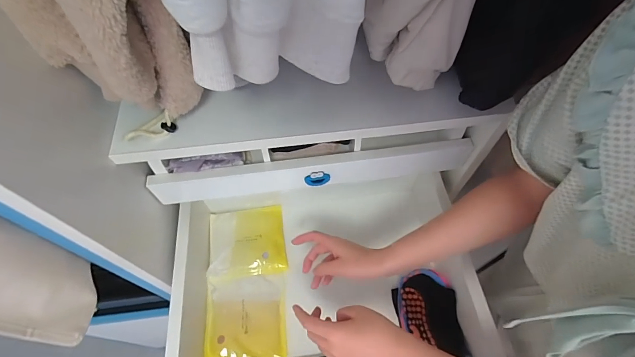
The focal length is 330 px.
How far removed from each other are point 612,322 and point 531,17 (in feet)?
0.81

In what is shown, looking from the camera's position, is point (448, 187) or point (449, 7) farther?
point (448, 187)

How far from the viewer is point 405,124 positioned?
0.41 meters

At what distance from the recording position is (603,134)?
0.710 ft

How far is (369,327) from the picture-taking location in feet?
1.28

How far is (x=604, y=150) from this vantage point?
0.22m

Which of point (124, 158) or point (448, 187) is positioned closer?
point (124, 158)

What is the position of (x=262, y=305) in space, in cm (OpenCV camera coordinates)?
(-9.7, 22.3, 58.6)

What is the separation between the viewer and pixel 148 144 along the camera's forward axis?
1.294 feet

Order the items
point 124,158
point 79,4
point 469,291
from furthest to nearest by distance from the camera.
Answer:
point 469,291 > point 124,158 > point 79,4

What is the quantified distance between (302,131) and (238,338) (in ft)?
1.24

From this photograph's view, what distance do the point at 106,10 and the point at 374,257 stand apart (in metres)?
0.39

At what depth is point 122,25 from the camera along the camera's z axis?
231 mm

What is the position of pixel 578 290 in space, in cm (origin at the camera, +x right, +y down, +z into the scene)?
(23.3, 9.9, 29.7)

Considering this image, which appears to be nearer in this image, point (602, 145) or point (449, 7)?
point (602, 145)

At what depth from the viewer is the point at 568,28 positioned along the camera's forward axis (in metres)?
0.29

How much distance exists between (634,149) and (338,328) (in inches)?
12.73

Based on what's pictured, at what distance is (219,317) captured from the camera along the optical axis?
57.2cm

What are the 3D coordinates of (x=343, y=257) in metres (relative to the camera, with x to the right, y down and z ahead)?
(0.037, 0.111, 0.466)

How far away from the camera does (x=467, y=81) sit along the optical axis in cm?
35.4

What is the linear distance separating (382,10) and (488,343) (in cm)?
47.4

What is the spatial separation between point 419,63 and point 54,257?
42.9 cm

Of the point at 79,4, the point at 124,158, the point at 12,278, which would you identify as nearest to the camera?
the point at 79,4
